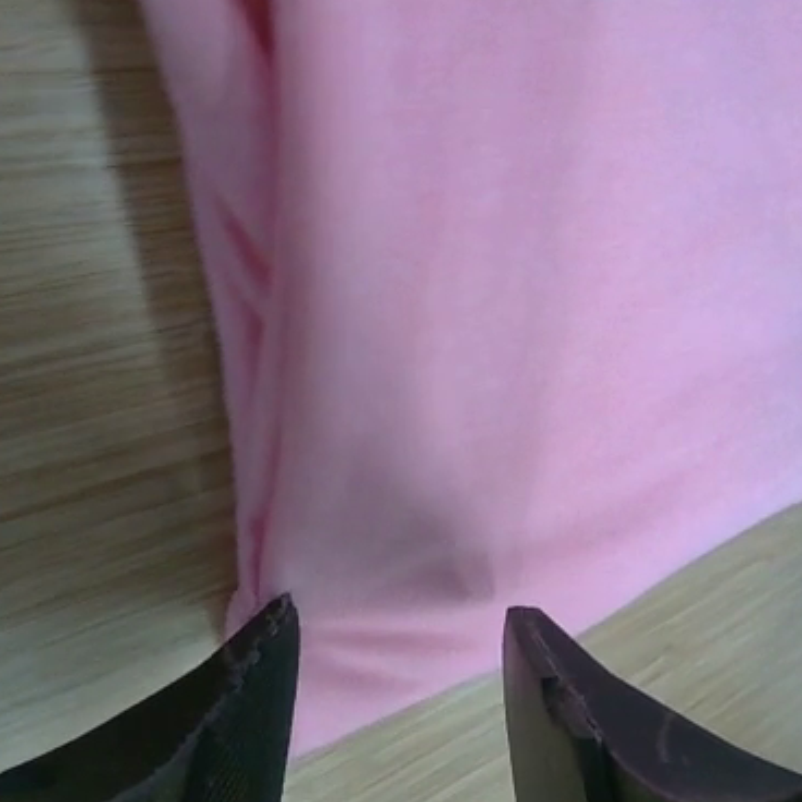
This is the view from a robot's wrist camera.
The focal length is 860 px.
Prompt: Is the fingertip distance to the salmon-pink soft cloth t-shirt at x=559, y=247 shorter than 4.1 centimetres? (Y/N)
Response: N

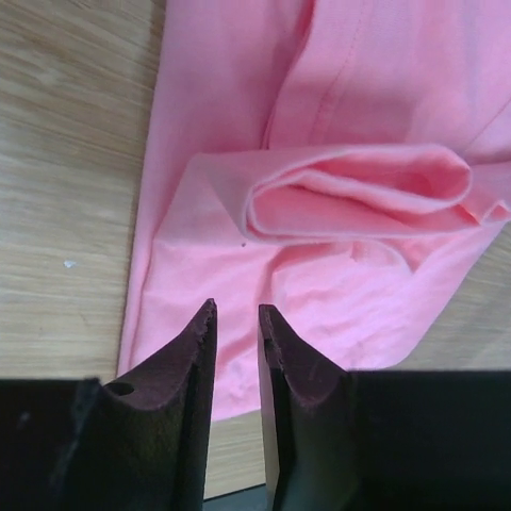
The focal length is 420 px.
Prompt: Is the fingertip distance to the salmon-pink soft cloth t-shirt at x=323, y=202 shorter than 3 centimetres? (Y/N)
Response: N

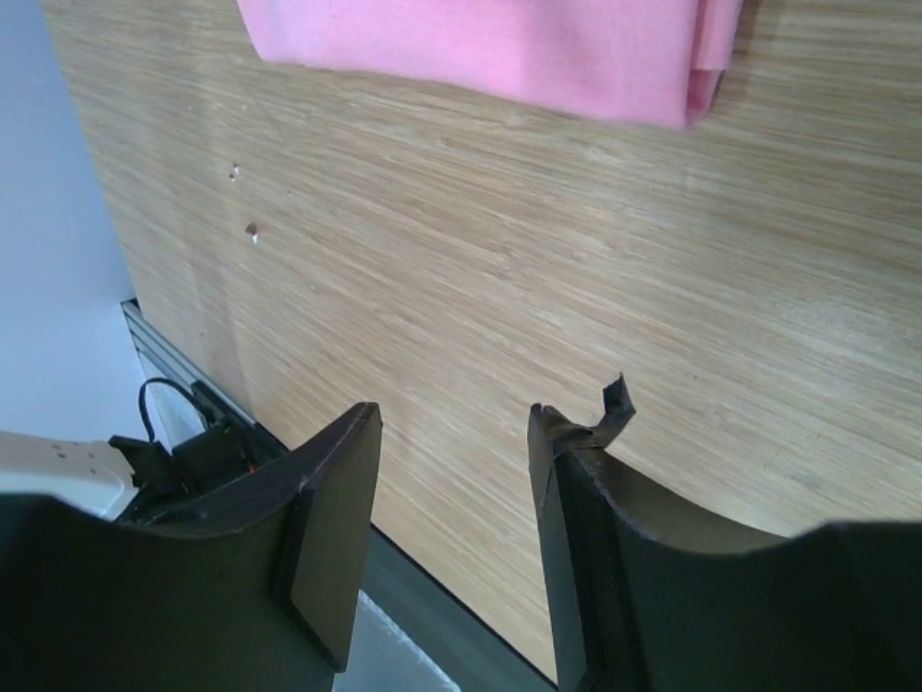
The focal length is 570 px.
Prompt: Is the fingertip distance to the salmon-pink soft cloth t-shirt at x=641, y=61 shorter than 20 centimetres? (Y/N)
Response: Y

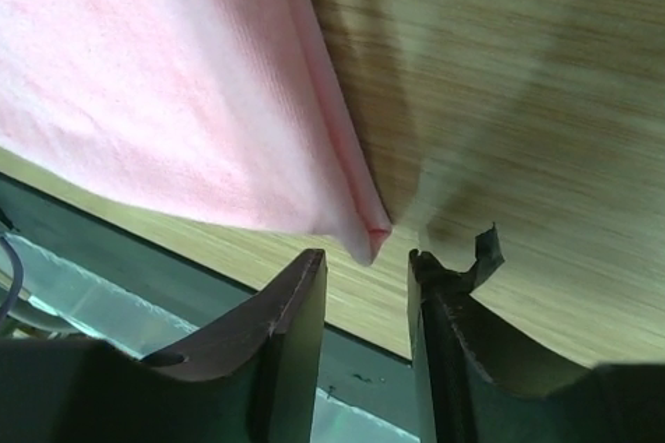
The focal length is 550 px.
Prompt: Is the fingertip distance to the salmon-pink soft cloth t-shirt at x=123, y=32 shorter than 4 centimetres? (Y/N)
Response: N

